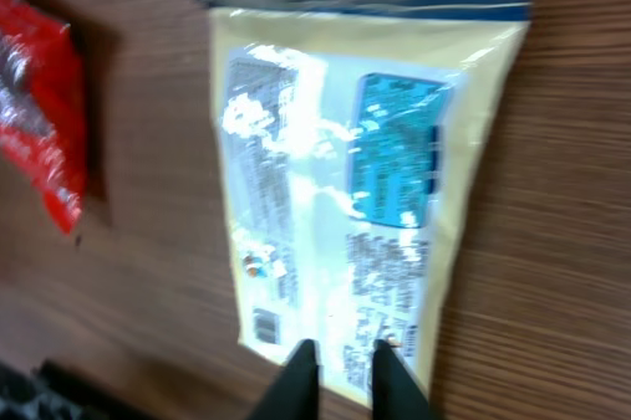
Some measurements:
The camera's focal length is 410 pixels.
Q: in my own camera frame should I move up or down so I'm pointing straight at the packet at pixel x=357, y=81
A: Pointing the TCP at the packet at pixel x=357, y=81 means moving it in the image up.
Q: What's the approach-axis offset to the packet at pixel x=357, y=81 from the fingertips? Roughly is fine.
A: Depth-wise, along the approach, the packet at pixel x=357, y=81 lies in front of the fingers by 9 centimeters.
